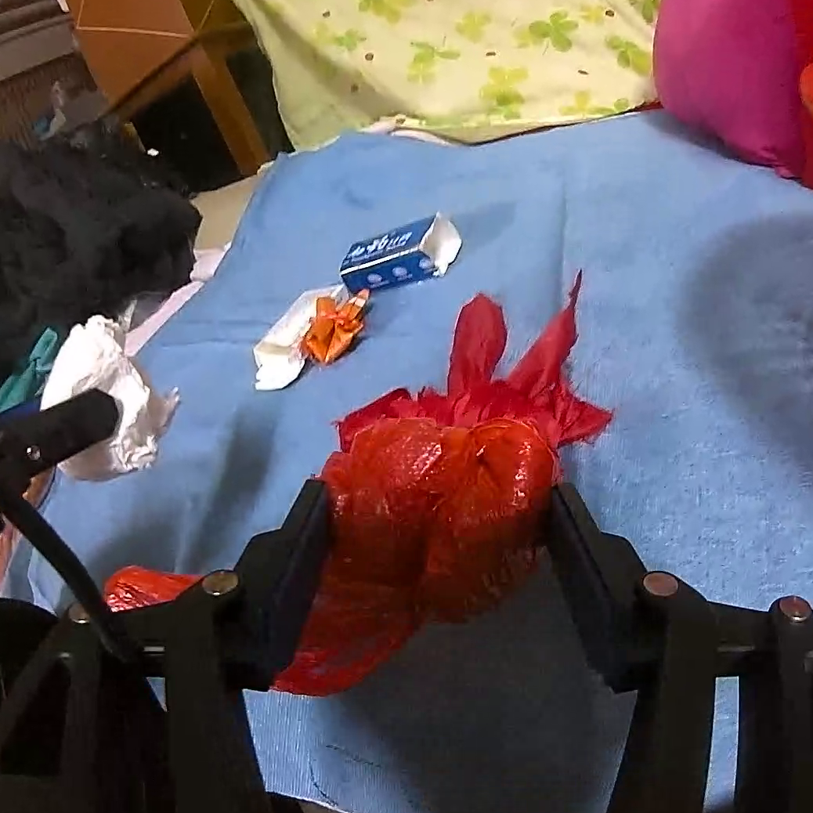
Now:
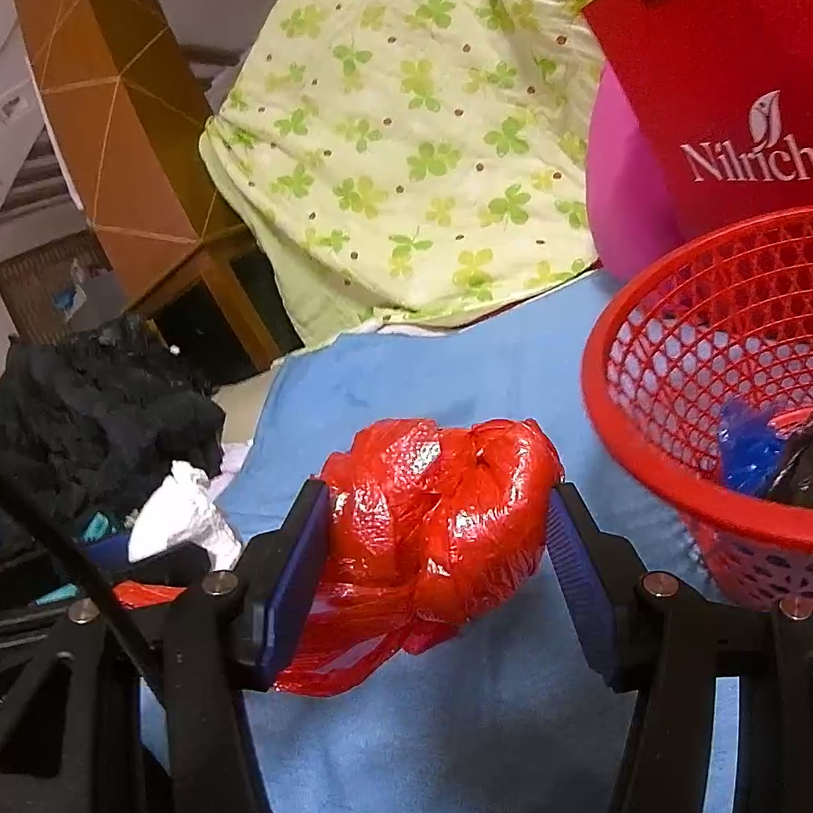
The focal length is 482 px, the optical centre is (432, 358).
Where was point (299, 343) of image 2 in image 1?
[292, 149]
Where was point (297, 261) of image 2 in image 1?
[301, 63]
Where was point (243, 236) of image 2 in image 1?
[243, 34]
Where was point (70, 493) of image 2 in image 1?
[18, 307]
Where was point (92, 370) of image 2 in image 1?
[56, 169]
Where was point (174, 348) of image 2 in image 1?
[152, 151]
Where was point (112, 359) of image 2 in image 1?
[81, 159]
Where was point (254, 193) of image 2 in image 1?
out of view
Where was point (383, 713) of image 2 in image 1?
hidden
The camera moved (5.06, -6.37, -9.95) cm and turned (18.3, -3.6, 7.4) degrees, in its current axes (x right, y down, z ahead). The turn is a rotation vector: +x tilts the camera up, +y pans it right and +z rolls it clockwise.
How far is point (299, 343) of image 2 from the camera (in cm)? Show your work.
Match in image 1: (292, 149)
Lens distortion: too large to triangulate
Depth ≈ 137.1 cm
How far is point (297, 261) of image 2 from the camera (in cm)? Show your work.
Match in image 1: (301, 63)
Lens distortion: too large to triangulate
Depth ≈ 127.1 cm
